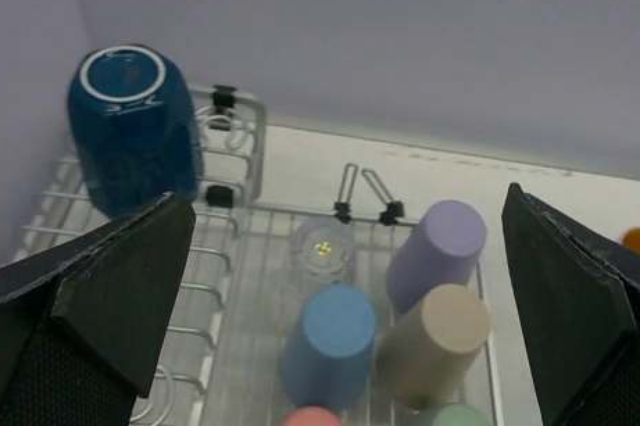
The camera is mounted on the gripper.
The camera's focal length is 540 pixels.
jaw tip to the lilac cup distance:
35.5 cm
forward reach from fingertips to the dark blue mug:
13.9 cm
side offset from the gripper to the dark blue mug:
12.8 cm to the left
